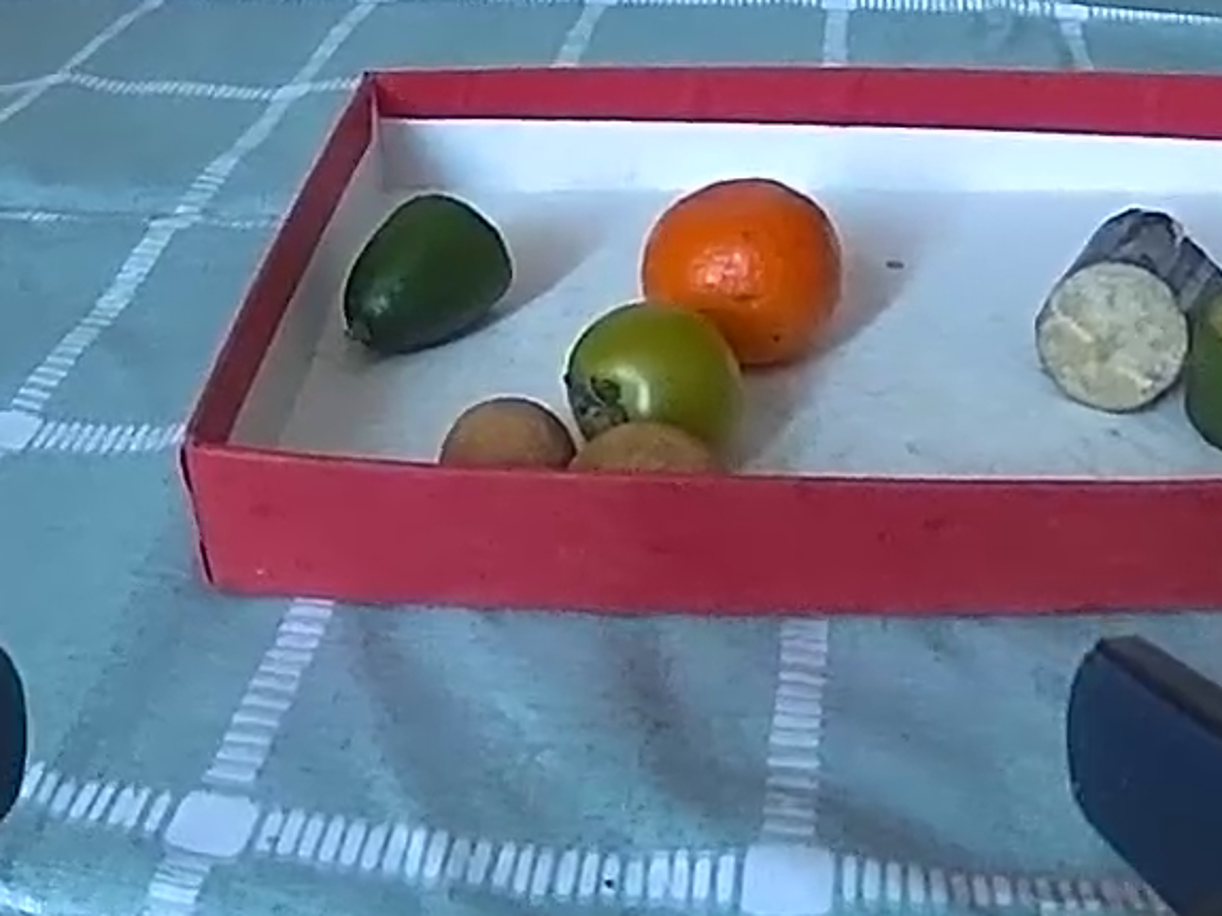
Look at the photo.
Planning a pinch grasp on the dark green avocado at (432, 275): how wide is it? Use centimeters. Just the number.
3.1

Tell me: the red box at (951, 179) or the green fruit at (645, 362), which is nearer the camera?
green fruit

The red box at (951, 179) is how far from the green fruit at (645, 362)? Use centimeters. Just the number.
15.7

